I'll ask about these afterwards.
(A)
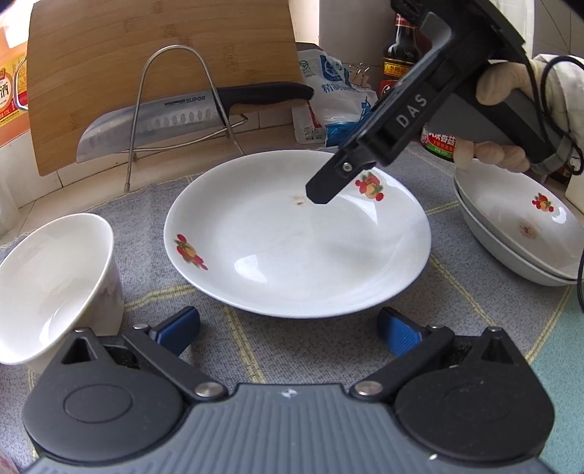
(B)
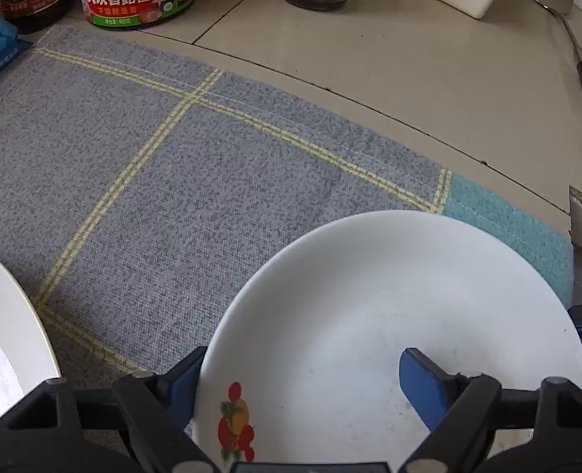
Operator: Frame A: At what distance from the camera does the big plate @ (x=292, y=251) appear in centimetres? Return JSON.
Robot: {"answer_cm": 18.9}
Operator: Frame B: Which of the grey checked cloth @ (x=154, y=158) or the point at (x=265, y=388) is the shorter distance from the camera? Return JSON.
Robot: {"answer": "point at (x=265, y=388)"}
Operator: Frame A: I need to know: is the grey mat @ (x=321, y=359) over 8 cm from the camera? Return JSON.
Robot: {"answer": true}
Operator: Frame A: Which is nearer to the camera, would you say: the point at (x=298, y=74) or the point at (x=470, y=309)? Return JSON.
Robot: {"answer": "point at (x=470, y=309)"}
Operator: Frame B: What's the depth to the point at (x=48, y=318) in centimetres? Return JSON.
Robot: {"answer_cm": 15.8}
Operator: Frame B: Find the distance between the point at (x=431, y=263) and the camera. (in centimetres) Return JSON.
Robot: {"answer_cm": 16.8}
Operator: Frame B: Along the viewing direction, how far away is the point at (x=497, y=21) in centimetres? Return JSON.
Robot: {"answer_cm": 36.2}
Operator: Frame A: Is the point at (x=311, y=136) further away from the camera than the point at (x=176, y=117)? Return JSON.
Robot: {"answer": true}
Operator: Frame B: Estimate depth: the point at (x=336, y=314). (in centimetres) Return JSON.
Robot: {"answer_cm": 16.0}
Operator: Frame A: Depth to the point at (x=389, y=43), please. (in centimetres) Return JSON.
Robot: {"answer_cm": 30.8}
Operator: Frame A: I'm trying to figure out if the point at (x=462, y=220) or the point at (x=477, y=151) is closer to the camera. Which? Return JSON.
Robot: {"answer": "point at (x=477, y=151)"}
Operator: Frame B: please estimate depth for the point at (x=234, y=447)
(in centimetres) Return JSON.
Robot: {"answer_cm": 12.3}
